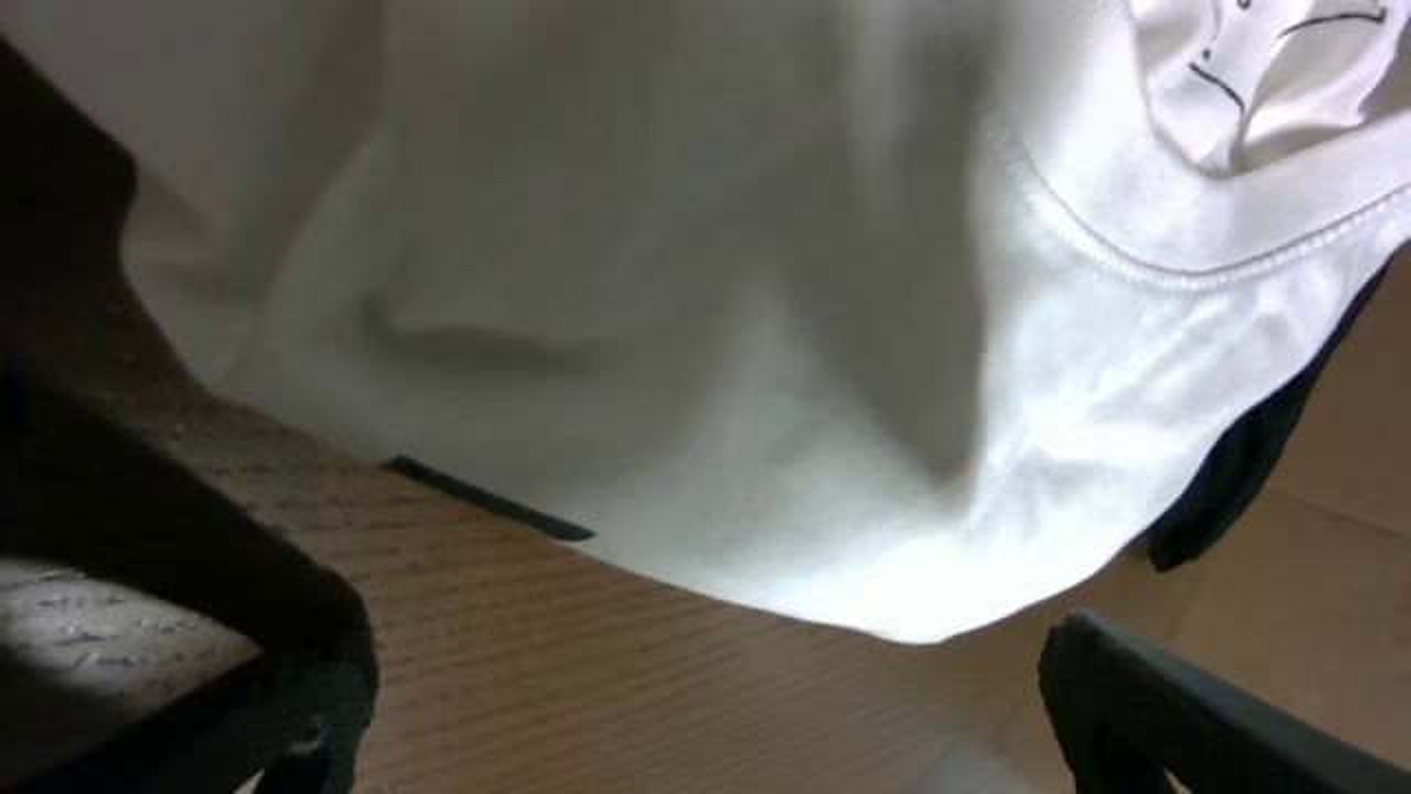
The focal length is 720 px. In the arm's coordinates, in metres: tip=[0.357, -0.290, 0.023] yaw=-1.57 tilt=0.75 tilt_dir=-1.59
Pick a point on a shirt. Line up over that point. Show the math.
Shirt: pixel (728, 309)
Going straight down, the gripper lands at: (566, 536)
Gap right in the picture: about 0.007 m
Gap up in the picture: about 0.046 m
Picture right, in the arm's axes = (cos(yaw), sin(yaw)) = (cos(-1.57), sin(-1.57)) = (0.001, -1.000)
Picture up, in the arm's axes = (-sin(yaw), cos(yaw)) = (1.000, 0.001)
Move = gap right * picture right + gap up * picture up = 0.007 * (0.001, -1.000) + 0.046 * (1.000, 0.001) = (0.046, -0.007) m
Target = tip + move = (0.357, -0.290) + (0.046, -0.007) = (0.403, -0.297) m
Length of the move = sqrt(0.046^2 + (-0.007)^2) = 0.047 m
Already lined up (within 0.02 m)? 0.047 >= 0.02, so no
